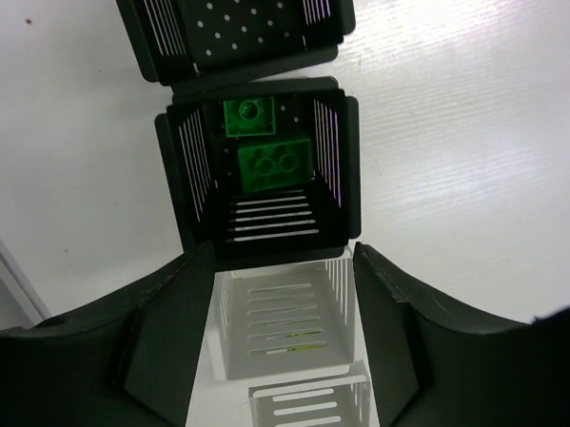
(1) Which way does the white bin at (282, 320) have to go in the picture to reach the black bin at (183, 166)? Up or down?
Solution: up
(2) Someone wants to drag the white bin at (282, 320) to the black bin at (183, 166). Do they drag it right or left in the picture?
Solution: left
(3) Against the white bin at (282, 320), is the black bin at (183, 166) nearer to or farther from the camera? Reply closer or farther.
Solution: closer
